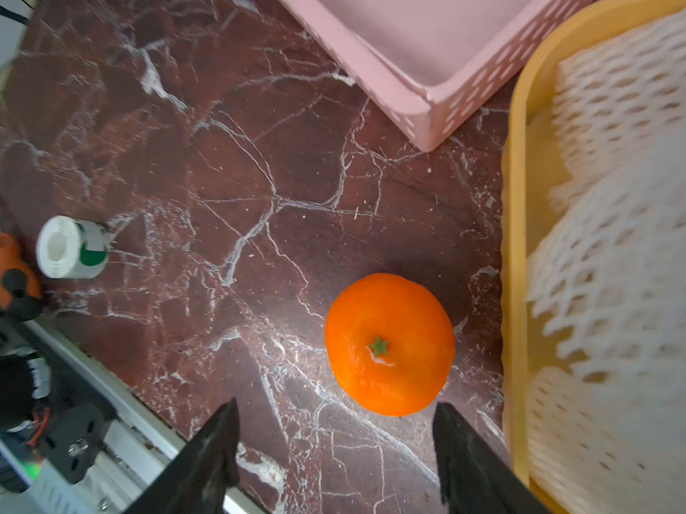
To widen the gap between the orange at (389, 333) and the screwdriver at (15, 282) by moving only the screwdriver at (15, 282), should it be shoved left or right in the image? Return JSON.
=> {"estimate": "left"}
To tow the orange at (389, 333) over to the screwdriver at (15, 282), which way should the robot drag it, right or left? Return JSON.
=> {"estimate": "left"}
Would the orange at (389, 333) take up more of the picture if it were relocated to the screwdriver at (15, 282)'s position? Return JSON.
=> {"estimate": "no"}
